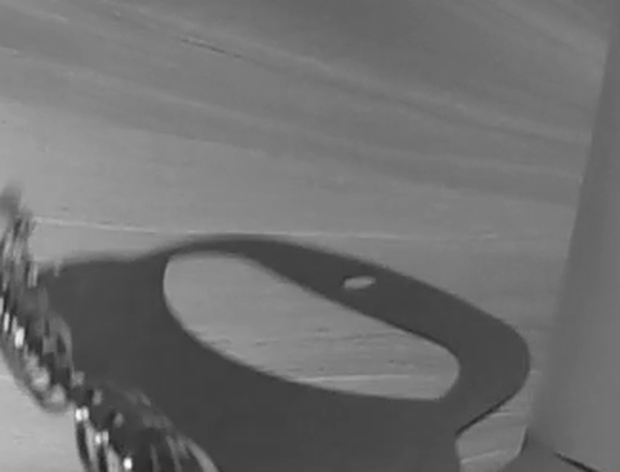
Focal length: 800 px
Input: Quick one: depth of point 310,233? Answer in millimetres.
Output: 470mm
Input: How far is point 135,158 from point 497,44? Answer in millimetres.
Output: 294mm
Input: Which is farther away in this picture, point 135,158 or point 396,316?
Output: Point 396,316
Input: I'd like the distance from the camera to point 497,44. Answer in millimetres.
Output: 553mm
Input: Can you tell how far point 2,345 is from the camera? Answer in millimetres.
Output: 356mm
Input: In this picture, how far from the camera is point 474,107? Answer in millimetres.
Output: 548mm
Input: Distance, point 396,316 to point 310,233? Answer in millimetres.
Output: 104mm
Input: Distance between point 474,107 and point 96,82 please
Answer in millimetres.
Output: 287mm
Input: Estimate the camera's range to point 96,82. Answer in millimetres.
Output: 361mm
